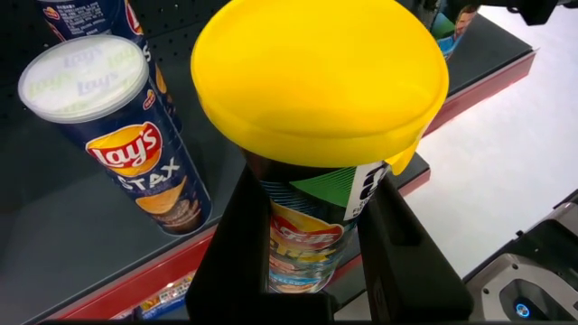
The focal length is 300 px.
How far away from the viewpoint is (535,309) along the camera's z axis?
15.93 inches

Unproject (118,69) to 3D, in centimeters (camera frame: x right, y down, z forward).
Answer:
(-9.9, -5.8, 17.2)

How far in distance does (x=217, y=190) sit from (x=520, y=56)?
1.799 ft

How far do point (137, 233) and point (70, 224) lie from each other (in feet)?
0.27

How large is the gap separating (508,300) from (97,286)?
516 mm

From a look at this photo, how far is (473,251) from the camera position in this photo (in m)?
1.12

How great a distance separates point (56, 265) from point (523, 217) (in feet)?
4.66

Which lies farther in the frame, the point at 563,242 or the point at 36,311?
the point at 563,242

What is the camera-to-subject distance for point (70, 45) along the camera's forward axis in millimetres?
185

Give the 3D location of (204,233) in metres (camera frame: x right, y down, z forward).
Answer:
(-0.092, 0.071, 0.325)

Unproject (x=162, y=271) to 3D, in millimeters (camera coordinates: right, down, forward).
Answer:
(-136, 111, 319)

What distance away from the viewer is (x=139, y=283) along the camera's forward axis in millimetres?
311

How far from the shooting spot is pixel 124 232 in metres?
0.33

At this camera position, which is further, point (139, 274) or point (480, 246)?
point (480, 246)

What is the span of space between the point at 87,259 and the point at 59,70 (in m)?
0.23

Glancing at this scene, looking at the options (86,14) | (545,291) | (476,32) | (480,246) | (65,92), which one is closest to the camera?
(65,92)

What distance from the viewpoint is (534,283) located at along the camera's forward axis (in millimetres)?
412

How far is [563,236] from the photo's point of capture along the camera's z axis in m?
0.45

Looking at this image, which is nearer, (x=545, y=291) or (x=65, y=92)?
(x=65, y=92)

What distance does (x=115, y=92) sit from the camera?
0.17 m

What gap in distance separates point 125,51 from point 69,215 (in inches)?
10.28

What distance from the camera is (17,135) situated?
402mm

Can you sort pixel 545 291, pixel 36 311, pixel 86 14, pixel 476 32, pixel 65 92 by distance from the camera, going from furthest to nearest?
pixel 476 32, pixel 545 291, pixel 36 311, pixel 86 14, pixel 65 92
